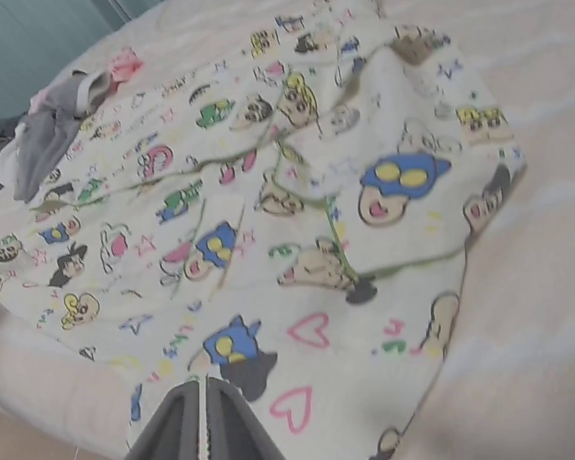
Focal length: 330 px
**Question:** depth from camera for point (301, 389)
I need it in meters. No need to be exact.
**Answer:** 0.16 meters

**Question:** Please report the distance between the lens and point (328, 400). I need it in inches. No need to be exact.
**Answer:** 6 inches

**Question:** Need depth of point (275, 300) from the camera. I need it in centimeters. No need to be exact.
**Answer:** 19 centimeters

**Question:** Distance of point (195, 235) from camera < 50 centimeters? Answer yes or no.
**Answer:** yes

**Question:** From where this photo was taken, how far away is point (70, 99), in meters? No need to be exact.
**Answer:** 0.56 meters

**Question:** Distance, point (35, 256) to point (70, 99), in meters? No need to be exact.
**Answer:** 0.40 meters

